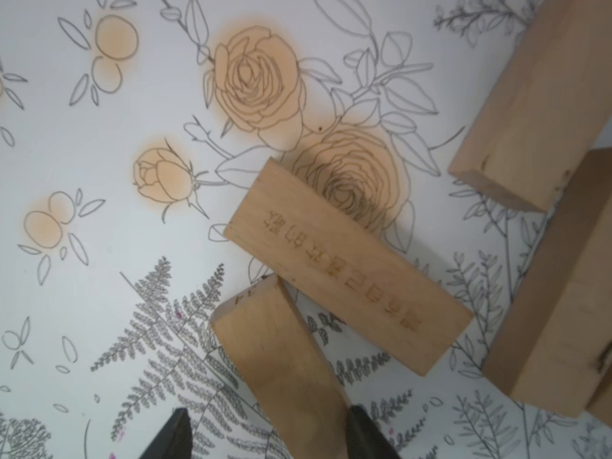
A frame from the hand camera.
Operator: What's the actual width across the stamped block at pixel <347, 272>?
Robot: 25 millimeters
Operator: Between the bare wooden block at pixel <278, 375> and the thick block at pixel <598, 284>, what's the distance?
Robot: 99 millimeters
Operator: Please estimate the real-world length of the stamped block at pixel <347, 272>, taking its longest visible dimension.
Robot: 75 millimeters
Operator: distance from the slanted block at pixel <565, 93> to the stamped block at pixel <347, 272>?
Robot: 72 millimeters
